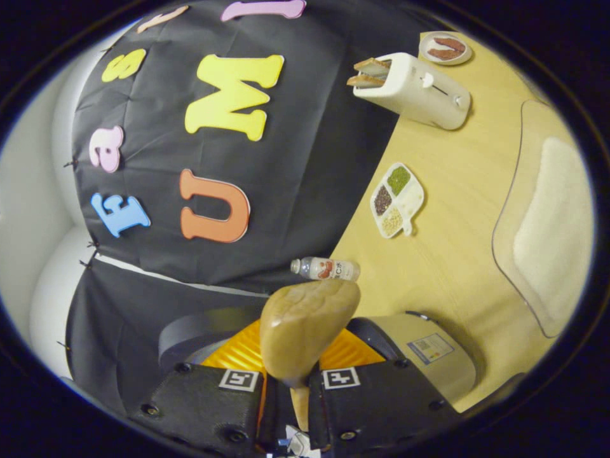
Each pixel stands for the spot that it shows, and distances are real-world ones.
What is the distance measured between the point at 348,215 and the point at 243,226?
40.8cm

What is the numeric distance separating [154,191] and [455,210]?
986 mm

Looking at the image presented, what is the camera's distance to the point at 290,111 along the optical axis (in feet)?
1.830

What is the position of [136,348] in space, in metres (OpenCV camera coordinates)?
(-0.873, 0.725, 0.629)

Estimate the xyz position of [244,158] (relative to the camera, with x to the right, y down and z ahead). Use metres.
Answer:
(-0.203, -0.276, 0.650)

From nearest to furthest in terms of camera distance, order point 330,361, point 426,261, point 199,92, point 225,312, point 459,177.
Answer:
point 330,361 → point 225,312 → point 459,177 → point 426,261 → point 199,92

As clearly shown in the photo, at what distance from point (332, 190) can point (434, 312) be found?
0.545 metres

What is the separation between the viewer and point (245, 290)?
0.998m

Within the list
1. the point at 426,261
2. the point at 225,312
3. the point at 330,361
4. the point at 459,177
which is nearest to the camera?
the point at 330,361

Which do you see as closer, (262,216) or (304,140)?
(304,140)

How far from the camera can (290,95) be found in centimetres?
52.3

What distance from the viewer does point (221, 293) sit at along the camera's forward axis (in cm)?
97.8

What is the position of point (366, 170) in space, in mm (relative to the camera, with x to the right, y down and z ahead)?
(213, -227, 666)

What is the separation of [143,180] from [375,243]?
92.4 cm

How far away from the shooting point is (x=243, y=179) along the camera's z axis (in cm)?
69.0

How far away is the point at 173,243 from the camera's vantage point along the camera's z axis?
2.687 feet

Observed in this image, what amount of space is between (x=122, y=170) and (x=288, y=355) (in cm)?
103.4

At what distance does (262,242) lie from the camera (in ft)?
2.719

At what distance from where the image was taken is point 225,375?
2.32 inches

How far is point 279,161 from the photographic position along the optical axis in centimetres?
65.9

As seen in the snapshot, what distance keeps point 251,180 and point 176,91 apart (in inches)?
19.87

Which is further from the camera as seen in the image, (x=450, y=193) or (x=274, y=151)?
(x=274, y=151)

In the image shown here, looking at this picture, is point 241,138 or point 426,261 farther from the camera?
point 241,138
